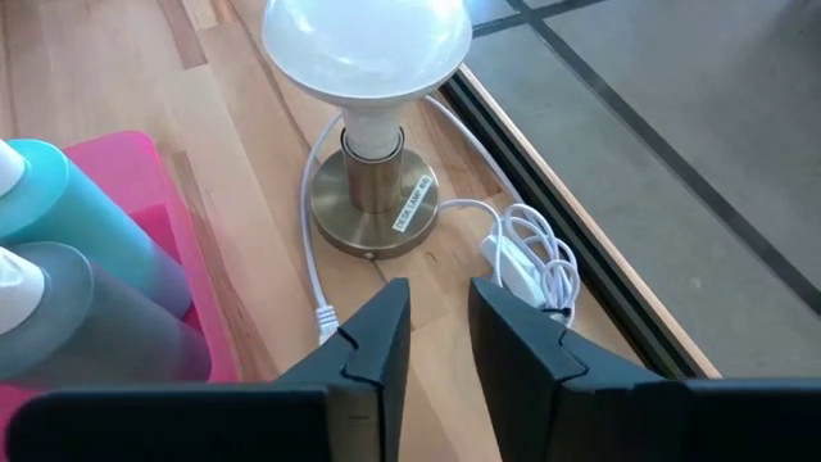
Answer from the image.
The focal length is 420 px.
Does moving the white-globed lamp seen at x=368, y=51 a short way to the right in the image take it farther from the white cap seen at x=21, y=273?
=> yes
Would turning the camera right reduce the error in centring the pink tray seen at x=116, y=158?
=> no
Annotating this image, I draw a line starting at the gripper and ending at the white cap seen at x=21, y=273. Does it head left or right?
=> left
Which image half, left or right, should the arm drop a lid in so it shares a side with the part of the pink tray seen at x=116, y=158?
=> left
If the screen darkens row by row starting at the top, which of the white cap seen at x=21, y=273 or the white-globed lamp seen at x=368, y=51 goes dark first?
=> the white-globed lamp
